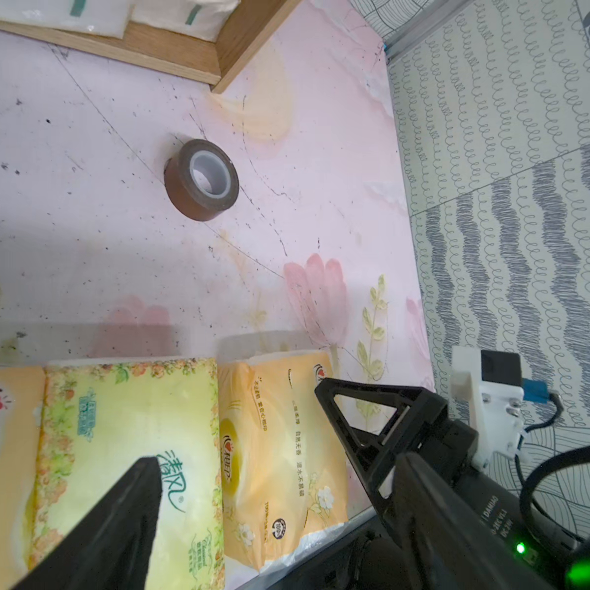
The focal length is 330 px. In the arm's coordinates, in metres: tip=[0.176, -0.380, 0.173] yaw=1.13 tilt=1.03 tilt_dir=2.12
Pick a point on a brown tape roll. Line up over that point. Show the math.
Brown tape roll: at (200, 168)
Spot straight below the gripper: (135, 445)
Gap right in the picture ≈ 0.032 m
Gap up in the picture ≈ 0.186 m
Picture right, in the arm's axes = (cos(yaw), sin(yaw)) = (cos(1.13), sin(1.13)) = (0.427, 0.904)
Picture up, in the arm's axes = (-sin(yaw), cos(yaw)) = (-0.904, 0.427)
Move = gap right × picture right + gap up × picture up = 0.032 × (0.427, 0.904) + 0.186 × (-0.904, 0.427) = (-0.154, 0.108) m
Target = tip + move = (0.176, -0.380) + (-0.154, 0.108) = (0.022, -0.272) m
Distance to move = √((-0.154)² + 0.108²) = 0.188 m
Lined up before the move (within 0.02 m)? 0.188 ≥ 0.02, so no
